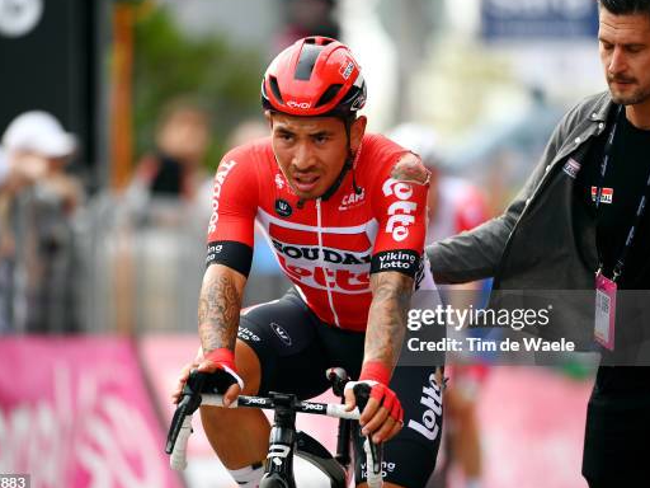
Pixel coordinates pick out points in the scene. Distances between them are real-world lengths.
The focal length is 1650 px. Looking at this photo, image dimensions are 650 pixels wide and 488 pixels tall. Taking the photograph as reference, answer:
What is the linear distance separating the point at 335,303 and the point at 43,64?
6623 millimetres

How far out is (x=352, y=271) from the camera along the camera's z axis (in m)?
6.79

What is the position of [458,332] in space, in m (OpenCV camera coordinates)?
(0.60, 0.40, 7.38)

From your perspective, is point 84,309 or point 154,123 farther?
point 154,123

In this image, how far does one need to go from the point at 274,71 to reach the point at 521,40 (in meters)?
8.81

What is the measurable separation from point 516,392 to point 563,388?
506mm

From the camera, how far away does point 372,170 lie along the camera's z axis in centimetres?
660

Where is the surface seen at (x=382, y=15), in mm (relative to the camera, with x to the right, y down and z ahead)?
(580, -2287, 16544)

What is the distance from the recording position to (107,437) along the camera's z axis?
12.0 meters

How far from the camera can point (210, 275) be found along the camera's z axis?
6.45 meters

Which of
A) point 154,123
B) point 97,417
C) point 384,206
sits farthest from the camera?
point 154,123

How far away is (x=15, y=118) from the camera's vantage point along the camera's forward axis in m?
12.9

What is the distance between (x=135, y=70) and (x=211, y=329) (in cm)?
5149

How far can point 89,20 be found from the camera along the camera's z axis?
47.3ft

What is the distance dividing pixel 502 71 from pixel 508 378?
1803 inches

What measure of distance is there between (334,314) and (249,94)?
57545 millimetres

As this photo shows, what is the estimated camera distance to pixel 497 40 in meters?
15.0

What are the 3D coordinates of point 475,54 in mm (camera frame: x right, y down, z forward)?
(5625, -7096, 61654)

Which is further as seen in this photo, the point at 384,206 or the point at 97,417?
the point at 97,417

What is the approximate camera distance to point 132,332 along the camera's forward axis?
1280cm

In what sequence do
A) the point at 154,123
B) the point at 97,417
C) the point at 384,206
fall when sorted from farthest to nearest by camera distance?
the point at 154,123
the point at 97,417
the point at 384,206

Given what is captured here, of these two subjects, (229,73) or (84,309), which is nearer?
(84,309)

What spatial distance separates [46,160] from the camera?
12.0m
